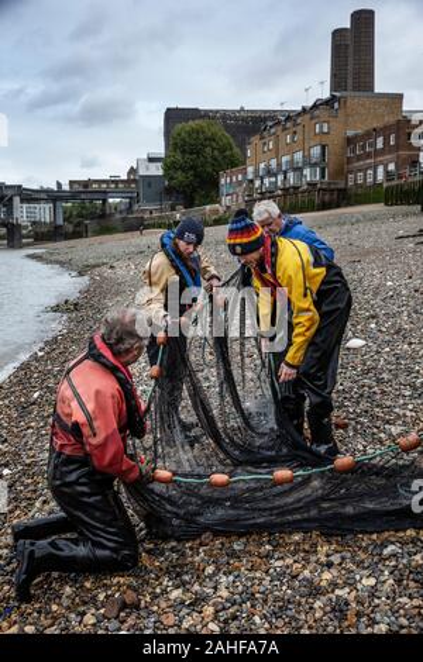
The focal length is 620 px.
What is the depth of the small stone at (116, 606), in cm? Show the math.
Endpoints: (115, 596), (115, 619)
Physical span ≈ 13.9 cm
Apparent span = 619 - 596 = 23 px
Distance from the camera = focal length * physical span / apparent span = 620 * 13.9 / 23 = 374.7 cm
